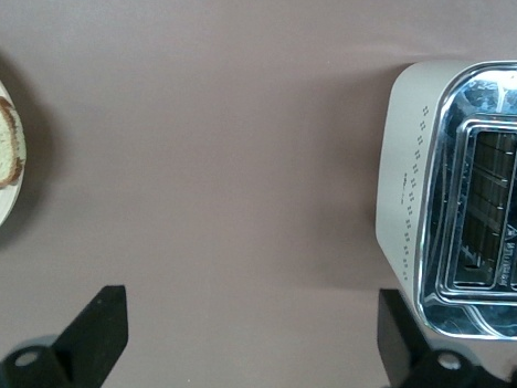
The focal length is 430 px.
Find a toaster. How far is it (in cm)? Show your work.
Pixel: (498, 146)
Endpoints: (476, 337), (507, 62)
Size in pixels = √((507 − 476)² + (337 − 62)²) = 277 px
Actual size ≈ 24.3 cm
Distance from the camera = focal length × actual size / size in pixels = 430 × 24.3 / 277 = 37.7 cm
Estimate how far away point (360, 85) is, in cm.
51.7
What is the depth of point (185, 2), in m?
0.49
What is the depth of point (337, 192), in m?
0.54
